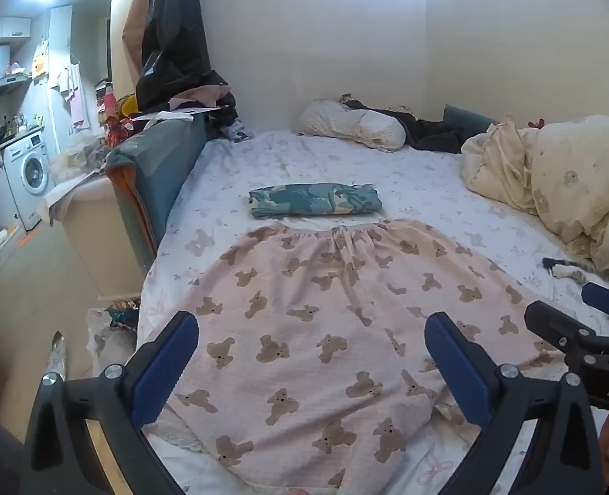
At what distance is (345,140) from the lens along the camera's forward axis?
1.254 metres

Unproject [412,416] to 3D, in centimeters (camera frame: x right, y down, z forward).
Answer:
(11.6, 18.7, 23.5)

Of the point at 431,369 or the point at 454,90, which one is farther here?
the point at 454,90

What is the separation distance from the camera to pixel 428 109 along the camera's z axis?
1603mm

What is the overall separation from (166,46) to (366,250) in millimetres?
1067

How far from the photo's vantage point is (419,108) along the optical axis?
5.419 feet

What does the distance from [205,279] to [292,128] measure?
1295 millimetres

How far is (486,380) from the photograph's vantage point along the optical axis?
6.0 cm

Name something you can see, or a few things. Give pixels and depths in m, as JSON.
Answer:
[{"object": "bed", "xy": [418, 174], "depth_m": 0.885}, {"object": "pink bear-print pants", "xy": [331, 328], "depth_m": 0.366}]

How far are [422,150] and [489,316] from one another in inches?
41.73

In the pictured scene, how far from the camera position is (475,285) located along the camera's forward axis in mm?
417

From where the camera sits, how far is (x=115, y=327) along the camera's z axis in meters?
0.722

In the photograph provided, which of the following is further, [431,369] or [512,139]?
[512,139]

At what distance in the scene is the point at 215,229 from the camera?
0.554 meters

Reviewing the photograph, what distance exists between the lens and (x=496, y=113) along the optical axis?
107.5cm

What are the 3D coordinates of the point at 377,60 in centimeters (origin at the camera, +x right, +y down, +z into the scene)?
(47.9, -123.0, 141.2)

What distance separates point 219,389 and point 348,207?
474 mm

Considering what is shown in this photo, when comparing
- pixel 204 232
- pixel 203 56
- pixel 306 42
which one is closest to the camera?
pixel 204 232
